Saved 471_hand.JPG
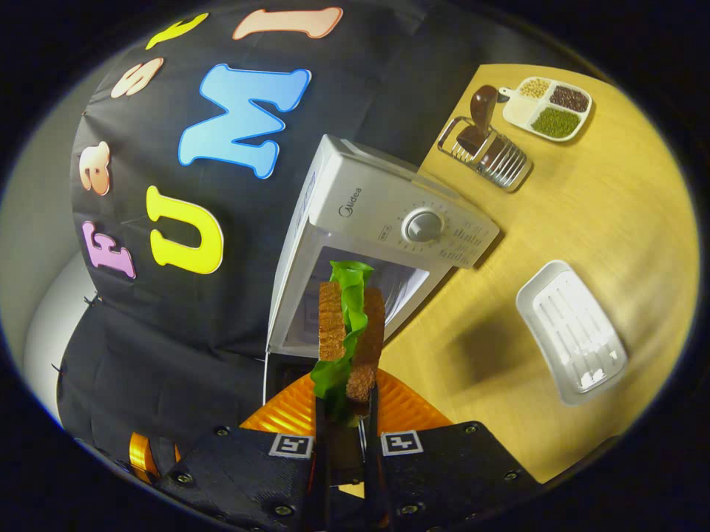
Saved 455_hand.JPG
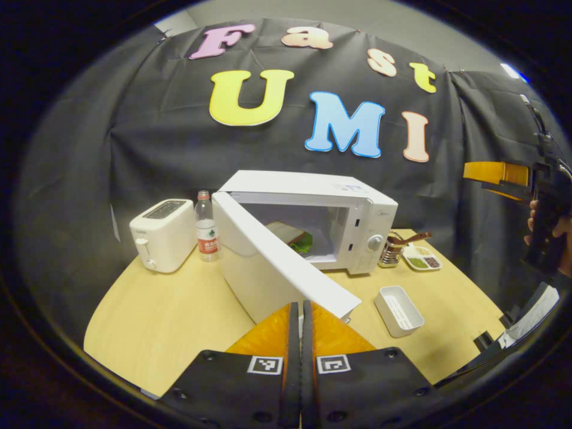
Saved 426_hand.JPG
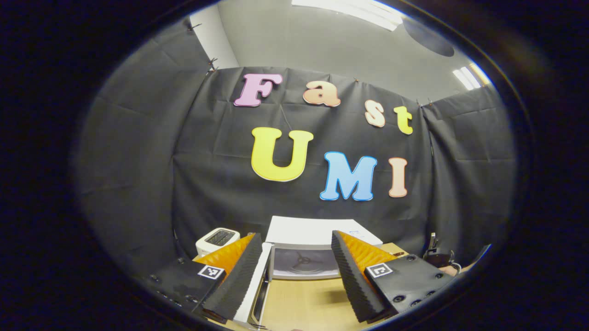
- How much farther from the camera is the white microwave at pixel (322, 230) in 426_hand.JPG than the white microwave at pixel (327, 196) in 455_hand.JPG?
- 0.113 m
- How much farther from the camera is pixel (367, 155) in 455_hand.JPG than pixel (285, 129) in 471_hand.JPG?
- 0.313 m
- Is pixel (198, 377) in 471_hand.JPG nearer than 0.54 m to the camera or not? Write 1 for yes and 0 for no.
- 0
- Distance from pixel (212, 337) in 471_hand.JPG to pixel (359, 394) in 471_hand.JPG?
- 0.950 m
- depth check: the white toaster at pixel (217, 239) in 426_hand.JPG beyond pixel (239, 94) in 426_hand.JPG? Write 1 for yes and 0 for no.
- 0
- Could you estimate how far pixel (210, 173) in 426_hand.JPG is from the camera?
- 0.724 m
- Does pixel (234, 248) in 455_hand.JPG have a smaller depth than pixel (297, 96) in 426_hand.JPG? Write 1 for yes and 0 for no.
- 1
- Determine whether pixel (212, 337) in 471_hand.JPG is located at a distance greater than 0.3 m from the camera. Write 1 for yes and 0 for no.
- 1
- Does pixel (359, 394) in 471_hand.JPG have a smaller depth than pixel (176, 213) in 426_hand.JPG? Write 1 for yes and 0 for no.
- 1
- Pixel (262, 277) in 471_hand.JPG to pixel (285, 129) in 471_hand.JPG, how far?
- 0.481 m
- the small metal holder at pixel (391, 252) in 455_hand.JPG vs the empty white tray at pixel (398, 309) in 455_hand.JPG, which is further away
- The small metal holder
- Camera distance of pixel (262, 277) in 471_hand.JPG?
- 0.684 m
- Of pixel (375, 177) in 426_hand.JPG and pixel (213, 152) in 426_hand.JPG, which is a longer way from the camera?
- Pixel (375, 177) in 426_hand.JPG
